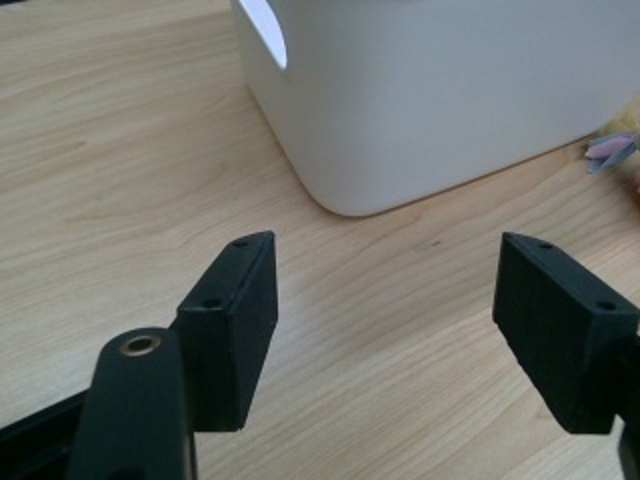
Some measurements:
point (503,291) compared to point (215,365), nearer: point (215,365)
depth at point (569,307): 2.9 inches
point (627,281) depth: 9.9 inches
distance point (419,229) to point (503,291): 6.7 inches
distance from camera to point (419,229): 10.5 inches
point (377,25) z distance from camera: 5.8 inches
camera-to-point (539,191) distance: 11.3 inches
